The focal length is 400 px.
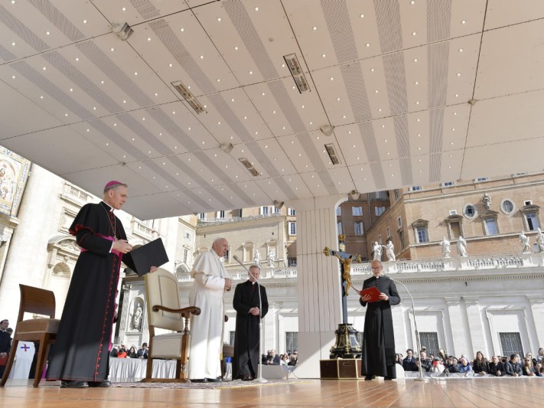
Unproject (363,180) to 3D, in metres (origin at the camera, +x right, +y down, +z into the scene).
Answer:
(1.73, -0.45, 7.49)

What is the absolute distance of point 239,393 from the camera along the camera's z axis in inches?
83.7

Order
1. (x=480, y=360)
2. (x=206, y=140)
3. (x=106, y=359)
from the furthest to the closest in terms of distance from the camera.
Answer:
(x=480, y=360) → (x=206, y=140) → (x=106, y=359)

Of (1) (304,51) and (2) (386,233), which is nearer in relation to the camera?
(1) (304,51)

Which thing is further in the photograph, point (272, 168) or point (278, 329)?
point (278, 329)

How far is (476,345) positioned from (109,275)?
19967 mm

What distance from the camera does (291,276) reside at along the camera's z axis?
72.4 feet

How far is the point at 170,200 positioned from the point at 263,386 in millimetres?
5706

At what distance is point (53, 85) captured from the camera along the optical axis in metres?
5.04

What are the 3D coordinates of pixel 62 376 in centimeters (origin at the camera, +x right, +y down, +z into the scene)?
(-160, 132, 304)

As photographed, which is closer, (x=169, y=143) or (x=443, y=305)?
(x=169, y=143)

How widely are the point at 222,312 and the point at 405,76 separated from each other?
371 cm

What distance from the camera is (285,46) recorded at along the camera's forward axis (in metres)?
4.37

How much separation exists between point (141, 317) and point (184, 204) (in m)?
17.2

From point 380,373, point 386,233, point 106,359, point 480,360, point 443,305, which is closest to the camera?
point 106,359

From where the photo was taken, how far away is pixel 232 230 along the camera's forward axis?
121 ft

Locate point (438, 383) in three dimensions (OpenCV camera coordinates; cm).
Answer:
(138, 149, 328)

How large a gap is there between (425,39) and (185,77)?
2805mm

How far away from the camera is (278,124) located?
5781 mm

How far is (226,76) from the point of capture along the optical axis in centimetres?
488

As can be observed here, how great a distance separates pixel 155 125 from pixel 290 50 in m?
2.47

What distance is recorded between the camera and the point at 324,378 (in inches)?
242

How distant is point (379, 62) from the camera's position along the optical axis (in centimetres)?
457
